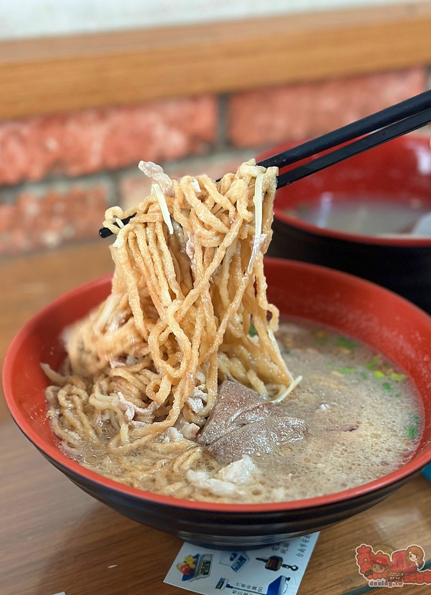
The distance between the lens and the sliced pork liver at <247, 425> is 45.7 centimeters.
